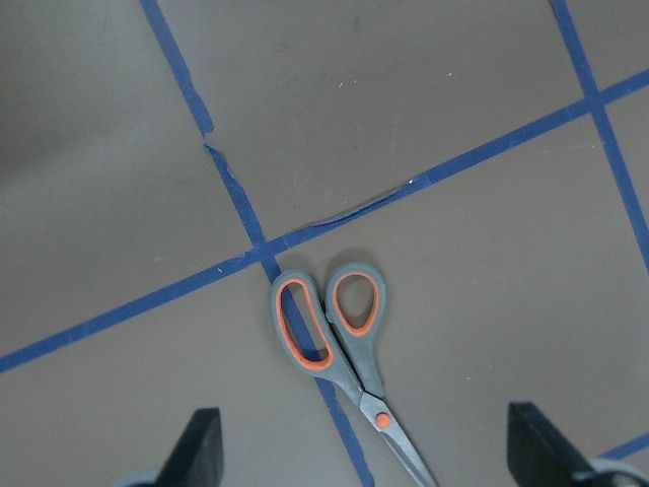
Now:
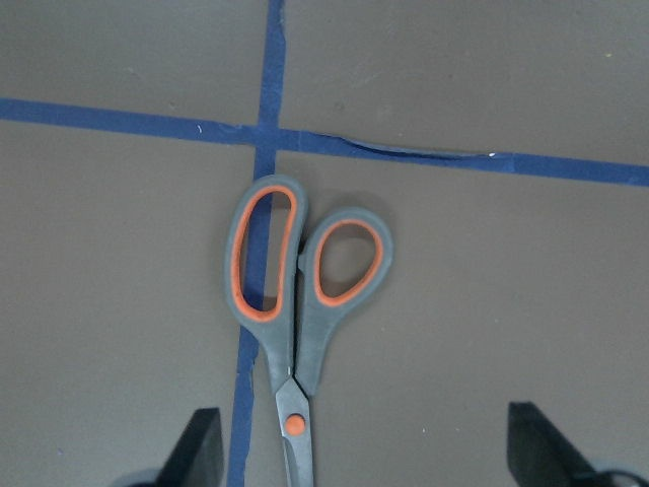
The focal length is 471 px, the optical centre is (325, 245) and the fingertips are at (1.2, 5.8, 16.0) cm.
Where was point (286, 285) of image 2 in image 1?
[327, 337]
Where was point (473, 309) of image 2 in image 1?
[456, 284]
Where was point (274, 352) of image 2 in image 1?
[343, 382]
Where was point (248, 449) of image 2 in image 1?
[362, 451]
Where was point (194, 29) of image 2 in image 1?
[182, 212]
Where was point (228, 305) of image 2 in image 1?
[299, 369]
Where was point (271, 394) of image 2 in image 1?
[357, 409]
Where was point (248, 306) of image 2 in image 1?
[312, 362]
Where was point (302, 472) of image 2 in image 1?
[404, 447]
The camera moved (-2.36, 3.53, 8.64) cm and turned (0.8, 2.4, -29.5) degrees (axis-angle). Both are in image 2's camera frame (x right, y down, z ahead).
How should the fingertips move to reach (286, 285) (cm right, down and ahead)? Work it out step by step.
Same point in image 1: (327, 337)
Lens distortion: small
Corrected for the turn = (327, 337) rotated by (-0.8, -2.4, 29.5) degrees = (261, 328)
Parallax in y = 328 − 285 = 43 px
Pixels from centre = 328 − 245 = 83 px
Depth = (focal length × move down − pixels from centre × move ahead) / parallax = (471 × 3.53 − 83 × 8.64) / 43 = (1662.63 − 717.12) / 43 = 945.51 / 43 = 22.0 cm
Right of the camera = (x − centre x) × depth / focal length = (286 − 325) × 22.0 / 471 = -1.8 cm
Down from the camera = (y − centre y) × depth / focal length = (285 − 245) × 22.0 / 471 = 1.9 cm
Offset = (right, down, depth) − fingertips = (-1.8, 1.9, 22.0) − (1.2, 5.8, 16.0) = (-3.0, -3.9, 6.0) cm
Would the fingertips close on that exact spot? no
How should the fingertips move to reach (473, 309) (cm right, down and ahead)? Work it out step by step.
Same point in image 1: (456, 284)
Lens distortion: small
Corrected for the turn = (456, 284) rotated by (-0.8, -2.4, 29.5) degrees = (399, 344)
Parallax in x = 399 − 473 = -74 px
Pixels from centre = 399 − 325 = 74 px
Depth = (focal length × move right − pixels from centre × move ahead) / parallax = (471 × (-2.36) − 74 × 8.64) / (-74) = (-1111.56 − 639.36) / (-74) = -1750.92 / (-74) = 23.7 cm
Right of the camera = (x − centre x) × depth / focal length = (473 − 325) × 23.7 / 471 = 7.4 cm
Down from the camera = (y − centre y) × depth / focal length = (309 − 245) × 23.7 / 471 = 3.2 cm
Offset = (right, down, depth) − fingertips = (7.4, 3.2, 23.7) − (1.2, 5.8, 16.0) = (6.2, -2.6, 7.7) cm
Would the fingertips close on that exact spot? no
